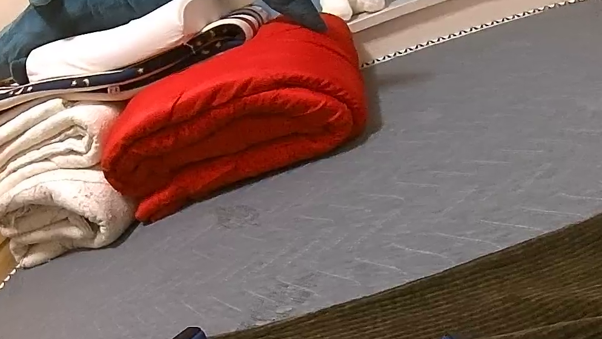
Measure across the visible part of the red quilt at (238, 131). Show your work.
Physical size ≈ 26.0 cm
Opposite edges: (210, 58), (256, 176)
Apparent size = √((256 - 210)² + (176 - 58)²) = 127 px
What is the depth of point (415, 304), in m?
0.44
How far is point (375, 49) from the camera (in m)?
1.27
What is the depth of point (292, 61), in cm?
82.6
